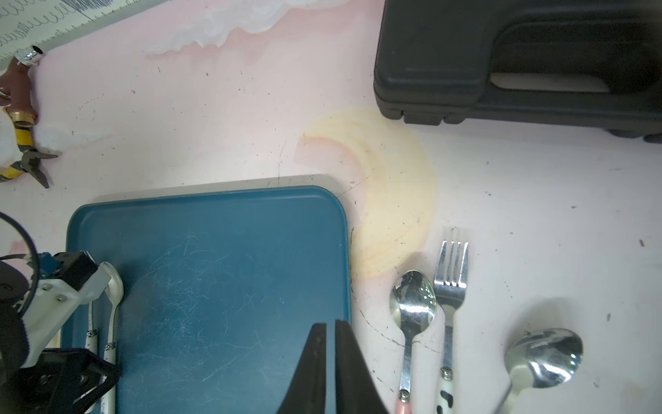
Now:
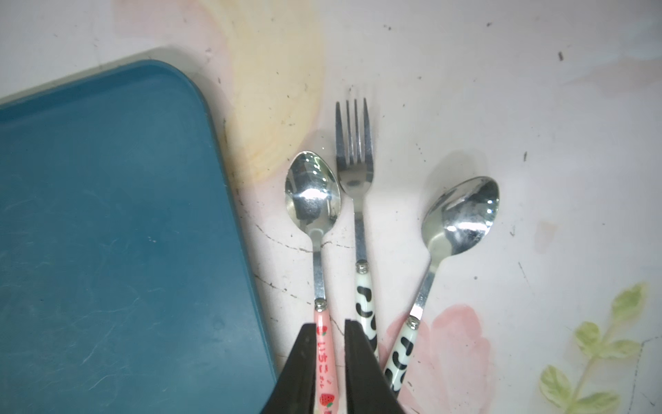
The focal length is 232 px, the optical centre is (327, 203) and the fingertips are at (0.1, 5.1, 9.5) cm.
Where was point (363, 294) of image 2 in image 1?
[445, 398]
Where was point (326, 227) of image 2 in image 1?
[420, 330]
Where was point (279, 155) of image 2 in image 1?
[389, 262]
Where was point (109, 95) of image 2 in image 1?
[280, 197]
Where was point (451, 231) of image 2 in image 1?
[533, 366]
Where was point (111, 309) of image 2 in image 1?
[236, 345]
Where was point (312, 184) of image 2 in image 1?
[417, 298]
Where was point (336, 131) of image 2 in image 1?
[438, 257]
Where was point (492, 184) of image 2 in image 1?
[576, 337]
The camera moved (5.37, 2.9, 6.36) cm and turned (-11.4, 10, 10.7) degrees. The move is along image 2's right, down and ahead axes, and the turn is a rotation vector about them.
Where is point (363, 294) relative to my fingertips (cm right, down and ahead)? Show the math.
Match in image 1: (445, 398)
Lens distortion: small
Without the rotation = (445, 398) rotated by (11.4, -10, -10.7) degrees = (411, 303)
Shift in x = 411 - 363 = 48 px
Pixels from centre = 411 - 327 = 84 px
Depth = (focal length * move right - pixels from centre * move ahead) / shift = (232 * 5.37 - 84 * 6.36) / 48 = (1245.84 - 534.24) / 48 = 711.6 / 48 = 14.8 cm
Right of the camera ≈ 2.3 cm
Down from the camera ≈ 5.4 cm
Offset = (right, down, depth) - fingertips = (2.3, 5.4, 14.8) - (0.1, 5.1, 9.5) = (2.2, 0.3, 5.3) cm
If I closed now, would that point be between the fingertips? no
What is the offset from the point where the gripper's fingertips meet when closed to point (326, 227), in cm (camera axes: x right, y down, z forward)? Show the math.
Match in image 1: (420, 330)
Lens distortion: small
Without the rotation = (420, 330) rotated by (11.4, -10, -10.7) degrees = (386, 257)
Shift in x = 386 - 326 = 60 px
Pixels from centre = 386 - 327 = 59 px
Depth = (focal length * move right - pixels from centre * move ahead) / shift = (232 * 5.37 - 59 * 6.36) / 60 = (1245.84 - 375.24) / 60 = 870.6 / 60 = 14.5 cm
Right of the camera = (x - centre x) * depth / focal length = (326 - 327) * 14.5 / 232 = -0.1 cm
Down from the camera = (y - centre y) * depth / focal length = (227 - 203) * 14.5 / 232 = 1.5 cm
Offset = (right, down, depth) - fingertips = (-0.1, 1.5, 14.5) - (0.1, 5.1, 9.5) = (-0.2, -3.6, 5.0) cm
If I closed now, would that point be between the fingertips? no
